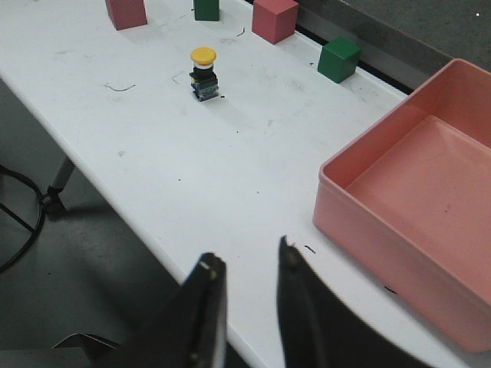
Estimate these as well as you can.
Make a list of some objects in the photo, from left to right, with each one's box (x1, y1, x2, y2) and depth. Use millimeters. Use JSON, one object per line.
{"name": "red block", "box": [252, 0, 298, 44], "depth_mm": 673}
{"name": "pink plastic bin", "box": [314, 59, 491, 352], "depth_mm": 505}
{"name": "green block", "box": [318, 37, 361, 83], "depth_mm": 619}

